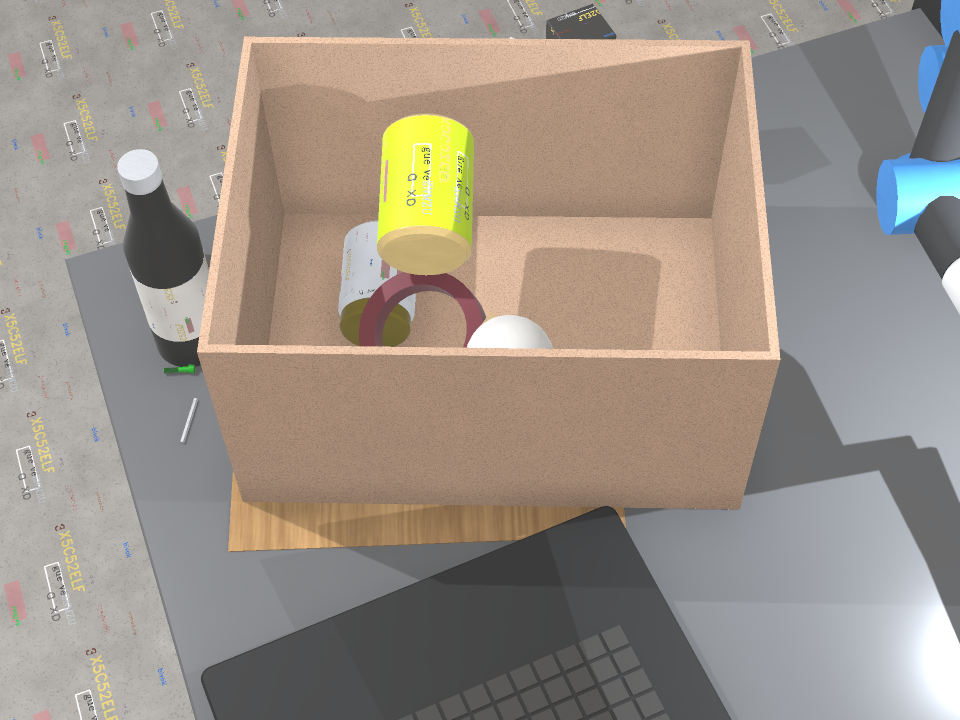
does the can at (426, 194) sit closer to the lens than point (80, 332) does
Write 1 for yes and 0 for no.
1
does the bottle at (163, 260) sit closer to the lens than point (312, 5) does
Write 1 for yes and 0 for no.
1
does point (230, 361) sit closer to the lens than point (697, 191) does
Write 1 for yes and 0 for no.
1
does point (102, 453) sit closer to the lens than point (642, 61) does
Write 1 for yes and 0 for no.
0
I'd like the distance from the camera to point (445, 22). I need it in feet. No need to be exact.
The distance from the camera to point (445, 22) comes out to 9 ft.
